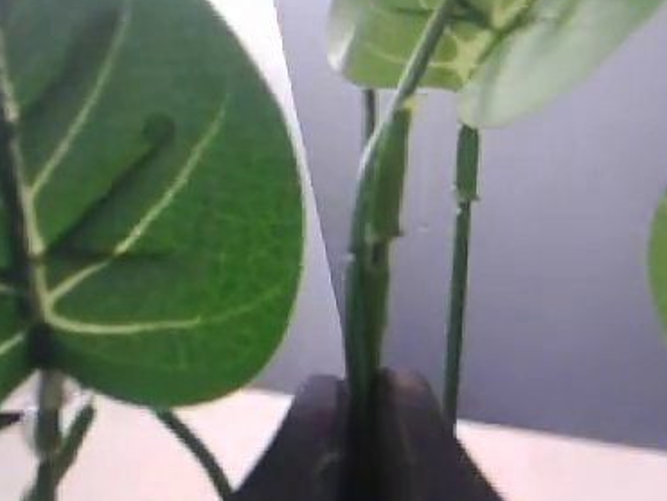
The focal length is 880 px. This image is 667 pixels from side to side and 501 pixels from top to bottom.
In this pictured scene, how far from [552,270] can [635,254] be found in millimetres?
92

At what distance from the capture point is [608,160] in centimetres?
84.1

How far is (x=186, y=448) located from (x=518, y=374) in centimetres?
37.4

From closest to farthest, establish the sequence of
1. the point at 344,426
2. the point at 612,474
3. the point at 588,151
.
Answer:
the point at 344,426, the point at 612,474, the point at 588,151

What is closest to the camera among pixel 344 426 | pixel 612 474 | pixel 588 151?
pixel 344 426

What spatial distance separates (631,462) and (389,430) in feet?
1.950

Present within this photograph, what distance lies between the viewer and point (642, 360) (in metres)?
0.879

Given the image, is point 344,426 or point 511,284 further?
point 511,284

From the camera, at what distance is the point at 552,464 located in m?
0.662

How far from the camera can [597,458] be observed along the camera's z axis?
25.73 inches

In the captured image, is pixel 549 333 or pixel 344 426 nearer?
pixel 344 426

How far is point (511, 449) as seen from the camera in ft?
2.295

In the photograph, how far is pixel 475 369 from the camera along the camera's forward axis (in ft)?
3.355

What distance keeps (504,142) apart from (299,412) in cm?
83.4

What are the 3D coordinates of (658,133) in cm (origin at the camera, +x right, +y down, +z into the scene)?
(29.9, -10.7, 80.2)

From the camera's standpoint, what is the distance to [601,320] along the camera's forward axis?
0.895 meters

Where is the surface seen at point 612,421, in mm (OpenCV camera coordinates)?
(289, 177, 924)

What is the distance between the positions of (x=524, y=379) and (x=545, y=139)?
275mm

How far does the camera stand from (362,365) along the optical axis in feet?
0.403

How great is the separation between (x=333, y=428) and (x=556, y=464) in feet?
1.974

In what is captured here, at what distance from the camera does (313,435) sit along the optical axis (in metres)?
0.097

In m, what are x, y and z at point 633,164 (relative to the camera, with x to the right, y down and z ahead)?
(0.284, -0.081, 0.825)
